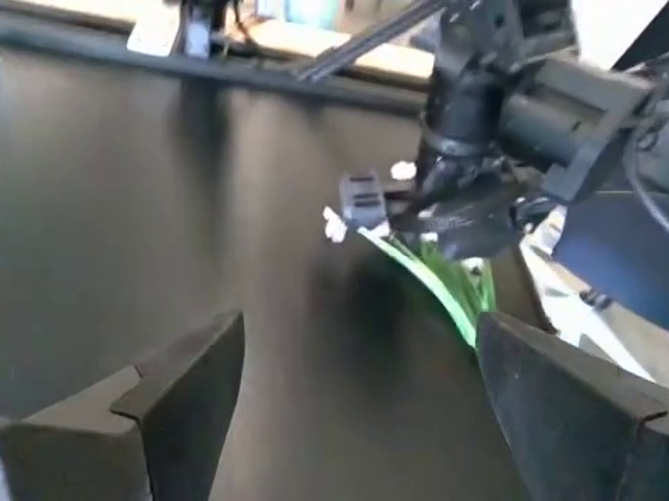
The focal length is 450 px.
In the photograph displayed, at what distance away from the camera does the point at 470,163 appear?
1.095 feet

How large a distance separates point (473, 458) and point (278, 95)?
1.534 ft

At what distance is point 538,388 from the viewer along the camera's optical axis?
81 millimetres

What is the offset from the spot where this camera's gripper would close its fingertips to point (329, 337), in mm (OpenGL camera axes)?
(-12, -53, -269)

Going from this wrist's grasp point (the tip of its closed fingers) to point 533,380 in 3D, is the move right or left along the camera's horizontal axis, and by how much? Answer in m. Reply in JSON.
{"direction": "right", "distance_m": 0.028}

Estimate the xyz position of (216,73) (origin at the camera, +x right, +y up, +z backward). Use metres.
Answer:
(-0.150, 0.225, -0.570)

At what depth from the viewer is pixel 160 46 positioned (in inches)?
21.68

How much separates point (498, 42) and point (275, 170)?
28.0cm

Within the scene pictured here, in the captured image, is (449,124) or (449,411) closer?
(449,124)

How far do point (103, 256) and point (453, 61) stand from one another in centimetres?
31.0

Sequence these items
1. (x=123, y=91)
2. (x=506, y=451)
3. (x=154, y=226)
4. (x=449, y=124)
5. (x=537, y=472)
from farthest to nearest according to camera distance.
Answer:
(x=123, y=91) > (x=154, y=226) > (x=506, y=451) > (x=449, y=124) > (x=537, y=472)

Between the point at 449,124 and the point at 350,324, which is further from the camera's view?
the point at 350,324

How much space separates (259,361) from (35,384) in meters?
0.154

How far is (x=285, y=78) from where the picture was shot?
58.3 cm

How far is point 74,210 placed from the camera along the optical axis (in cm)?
39.7

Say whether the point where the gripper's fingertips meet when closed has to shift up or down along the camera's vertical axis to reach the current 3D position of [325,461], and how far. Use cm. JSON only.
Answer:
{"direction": "down", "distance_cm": 12.9}

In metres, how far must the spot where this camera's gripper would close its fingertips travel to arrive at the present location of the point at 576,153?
0.215

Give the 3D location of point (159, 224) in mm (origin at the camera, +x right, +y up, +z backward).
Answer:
(-160, 24, -410)

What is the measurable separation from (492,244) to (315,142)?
0.275 meters

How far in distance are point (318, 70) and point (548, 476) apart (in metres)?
0.571

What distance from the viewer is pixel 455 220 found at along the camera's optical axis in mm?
342

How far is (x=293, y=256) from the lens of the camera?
42.4cm

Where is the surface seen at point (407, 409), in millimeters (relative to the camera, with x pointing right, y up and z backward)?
(57, -126, -355)

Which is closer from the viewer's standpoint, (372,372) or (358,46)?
(372,372)

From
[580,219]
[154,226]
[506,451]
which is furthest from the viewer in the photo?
[580,219]

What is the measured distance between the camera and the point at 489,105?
297 mm

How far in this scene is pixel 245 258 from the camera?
409 millimetres
